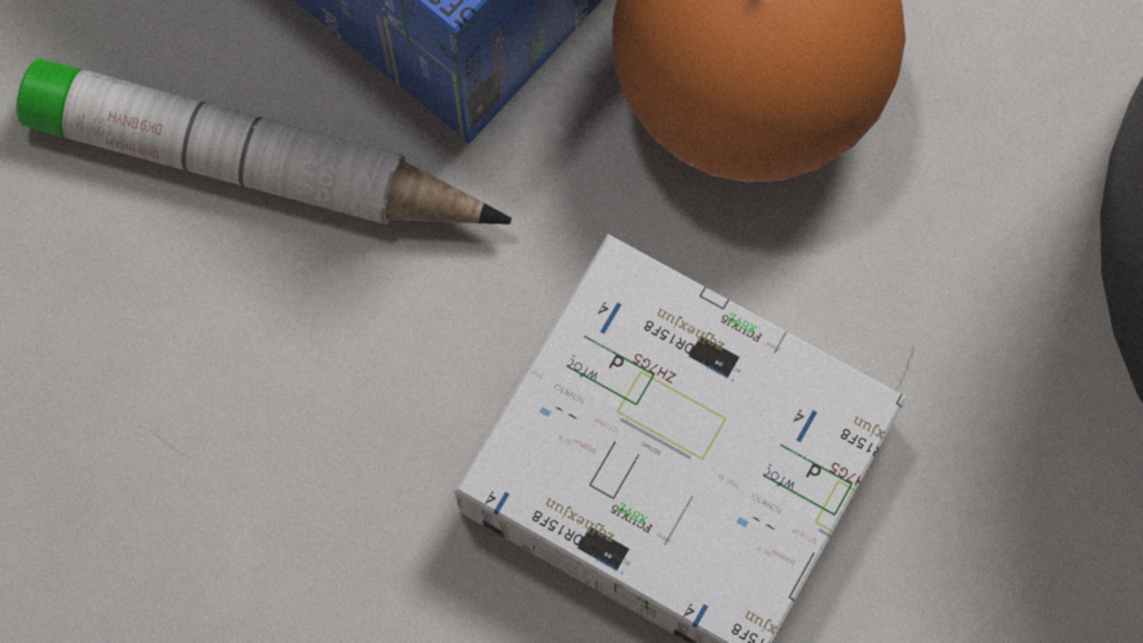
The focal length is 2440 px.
How far does the point at (828, 583) lie from the point of view of this shot? 0.624 m.
Is the marker at (238, 147) more than 0.29 m from where the picture was taken? Write 1 for yes and 0 for no. 1
Give me the direct distance from the marker at (238, 147) to the point at (1125, 96). 0.238 m.
Compute the depth of the box at (678, 451) in camera coordinates. 0.604 m.
Estimate the distance from the camera to the point at (820, 474). 0.602 m.
At what distance from the camera does the point at (1131, 304) appear? 0.617 m.
